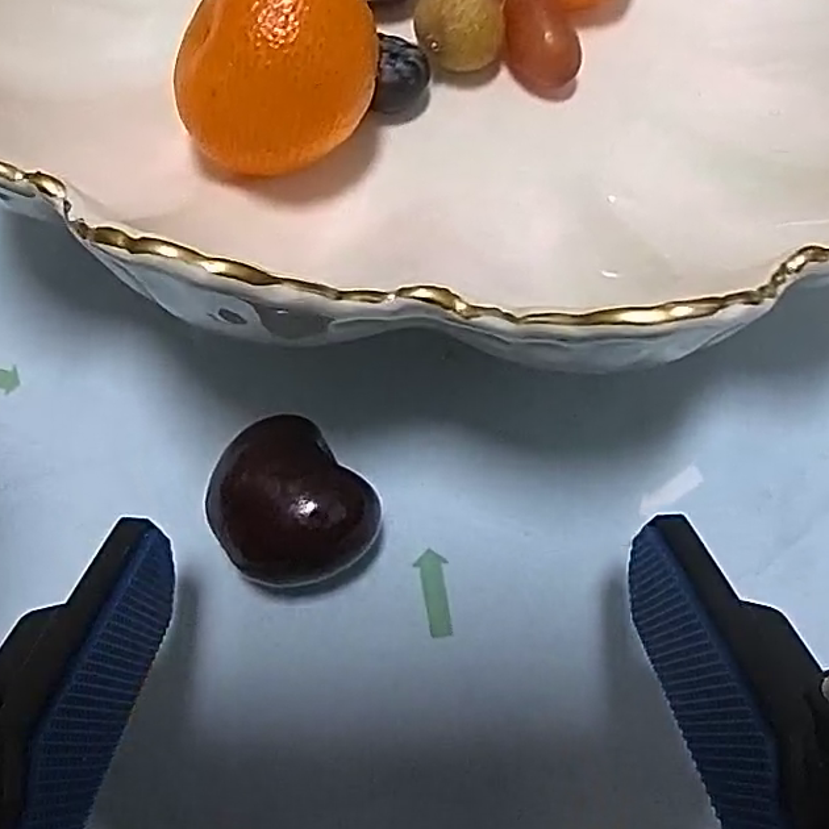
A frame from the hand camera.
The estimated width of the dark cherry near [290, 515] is 1.1 in.
